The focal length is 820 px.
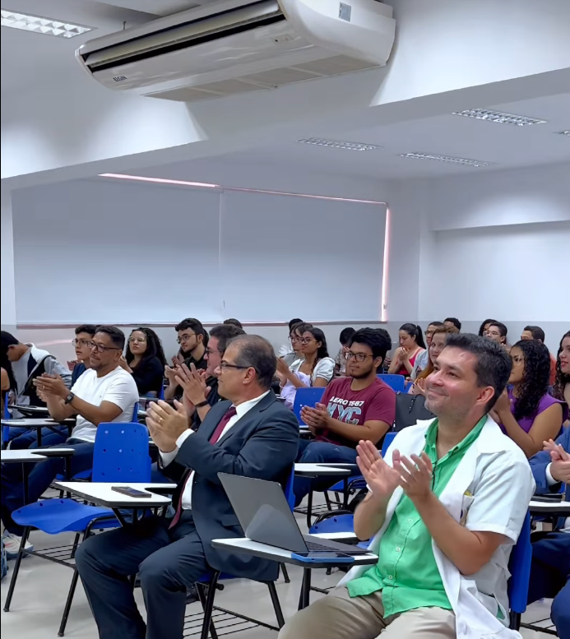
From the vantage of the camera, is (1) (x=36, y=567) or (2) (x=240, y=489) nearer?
(2) (x=240, y=489)

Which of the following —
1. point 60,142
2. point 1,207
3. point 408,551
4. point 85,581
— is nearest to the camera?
point 408,551

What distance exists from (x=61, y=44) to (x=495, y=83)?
3.21 metres

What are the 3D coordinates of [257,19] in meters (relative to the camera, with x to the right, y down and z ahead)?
(-0.13, -1.35, 3.68)

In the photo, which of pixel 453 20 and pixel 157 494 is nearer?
pixel 157 494

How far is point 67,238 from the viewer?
29.8ft

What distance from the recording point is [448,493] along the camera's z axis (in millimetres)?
2182

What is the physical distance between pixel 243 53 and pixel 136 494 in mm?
2193

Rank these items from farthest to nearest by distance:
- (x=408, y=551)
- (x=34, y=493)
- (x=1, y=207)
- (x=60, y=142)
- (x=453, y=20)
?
(x=1, y=207) > (x=60, y=142) > (x=34, y=493) > (x=453, y=20) > (x=408, y=551)

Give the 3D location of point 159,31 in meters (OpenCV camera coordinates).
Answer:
(-0.64, -1.46, 4.14)

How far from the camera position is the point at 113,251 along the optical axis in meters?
9.41

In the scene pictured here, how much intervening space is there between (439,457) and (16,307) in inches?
280

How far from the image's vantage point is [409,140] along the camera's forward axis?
8750 mm

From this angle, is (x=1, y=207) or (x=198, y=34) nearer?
(x=198, y=34)

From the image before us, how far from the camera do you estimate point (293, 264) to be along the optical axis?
11.0 metres

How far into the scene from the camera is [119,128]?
5.81 m

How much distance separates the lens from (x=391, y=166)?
10555mm

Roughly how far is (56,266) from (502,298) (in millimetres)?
5805

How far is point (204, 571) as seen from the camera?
9.18 feet

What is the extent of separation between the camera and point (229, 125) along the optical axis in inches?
197

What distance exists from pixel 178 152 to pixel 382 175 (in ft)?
20.2

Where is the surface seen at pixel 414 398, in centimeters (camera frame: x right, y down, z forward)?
(70, 43, 443)

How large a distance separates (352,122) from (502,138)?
4548 millimetres
